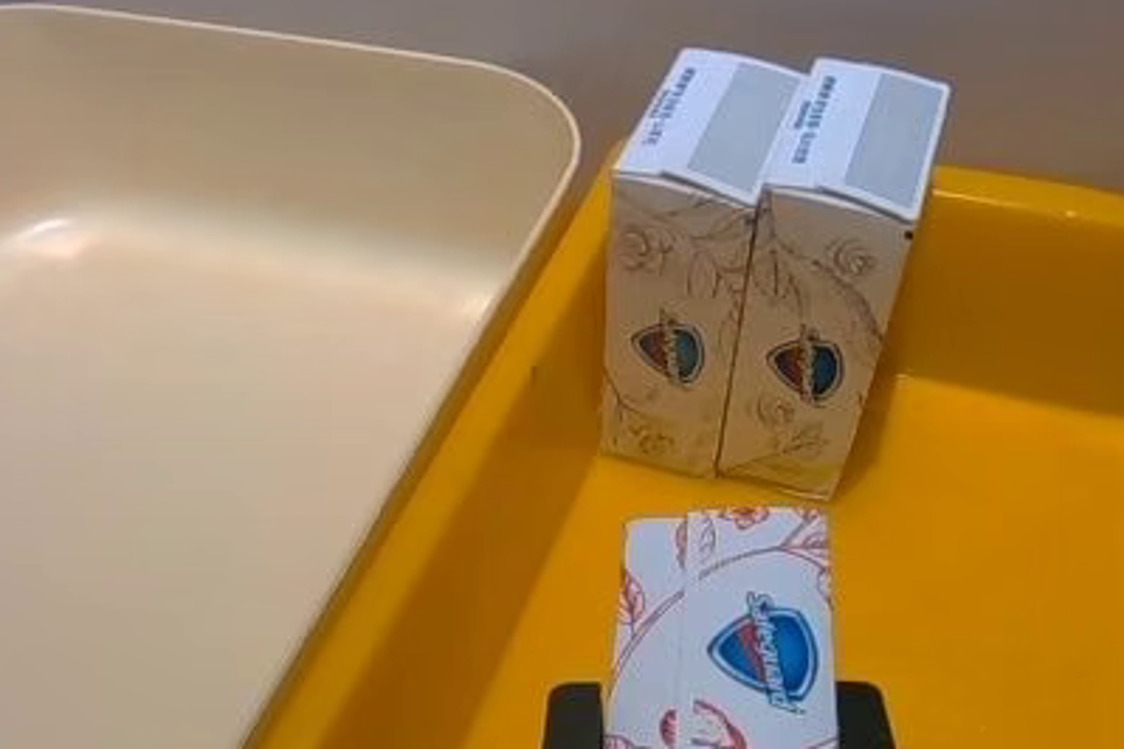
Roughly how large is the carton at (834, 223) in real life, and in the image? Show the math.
Actual span ≈ 11.1 cm
Edge pixels: (766, 480), (876, 69)
Apparent span = √((876 − 766)² + (480 − 69)²) = 425 px
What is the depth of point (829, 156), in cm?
25.1
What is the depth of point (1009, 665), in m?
0.284
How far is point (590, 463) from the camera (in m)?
0.322
